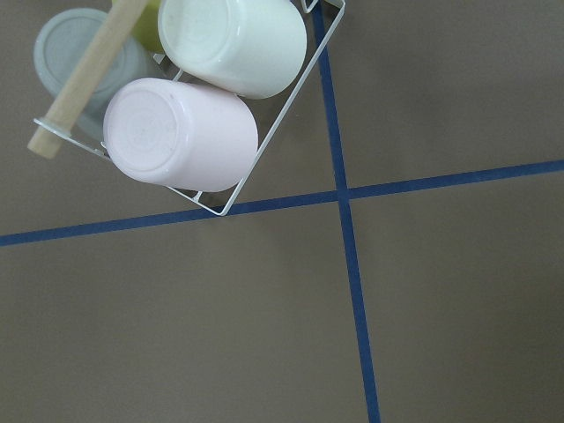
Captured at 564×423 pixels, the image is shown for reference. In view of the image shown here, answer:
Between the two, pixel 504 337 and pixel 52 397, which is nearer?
pixel 504 337

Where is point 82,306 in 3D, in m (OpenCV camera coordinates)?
(-0.186, 0.086, 0.381)

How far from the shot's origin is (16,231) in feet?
1.282

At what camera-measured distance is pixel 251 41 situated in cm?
23.5

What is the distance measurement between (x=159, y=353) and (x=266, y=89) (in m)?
0.252

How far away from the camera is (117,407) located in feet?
1.222

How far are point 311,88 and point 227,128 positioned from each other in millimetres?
156

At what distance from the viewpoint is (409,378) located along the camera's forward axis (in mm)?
356

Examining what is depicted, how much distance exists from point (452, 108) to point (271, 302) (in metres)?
0.239

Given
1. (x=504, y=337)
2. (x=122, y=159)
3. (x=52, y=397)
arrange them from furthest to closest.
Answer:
(x=52, y=397) > (x=504, y=337) > (x=122, y=159)

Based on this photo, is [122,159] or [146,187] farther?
[146,187]

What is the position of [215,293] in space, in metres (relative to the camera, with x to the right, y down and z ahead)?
(-0.061, 0.073, 0.373)

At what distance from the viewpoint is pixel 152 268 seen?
379 millimetres

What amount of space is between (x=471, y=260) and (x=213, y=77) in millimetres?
266

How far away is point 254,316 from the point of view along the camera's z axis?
1.211 feet

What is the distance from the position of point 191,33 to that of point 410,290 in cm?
26.9

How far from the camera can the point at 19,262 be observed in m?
0.388

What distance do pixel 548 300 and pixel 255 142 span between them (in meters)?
0.286

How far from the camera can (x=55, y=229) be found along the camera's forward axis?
1.274ft

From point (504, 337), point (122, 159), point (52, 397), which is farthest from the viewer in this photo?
point (52, 397)

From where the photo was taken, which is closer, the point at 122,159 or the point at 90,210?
the point at 122,159

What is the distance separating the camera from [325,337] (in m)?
0.363

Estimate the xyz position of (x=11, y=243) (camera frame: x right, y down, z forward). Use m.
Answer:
(-0.259, 0.028, 0.390)
